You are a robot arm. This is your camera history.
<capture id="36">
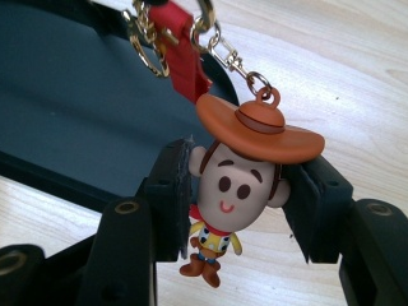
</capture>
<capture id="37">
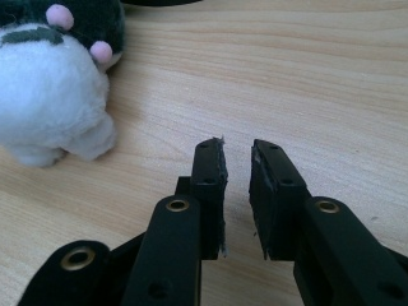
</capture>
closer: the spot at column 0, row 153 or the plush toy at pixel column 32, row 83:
plush toy at pixel column 32, row 83
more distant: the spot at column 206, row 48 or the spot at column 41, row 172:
spot at column 206, row 48
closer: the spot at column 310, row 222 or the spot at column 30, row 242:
spot at column 310, row 222
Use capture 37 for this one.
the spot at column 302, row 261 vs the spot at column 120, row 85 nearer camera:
spot at column 302, row 261
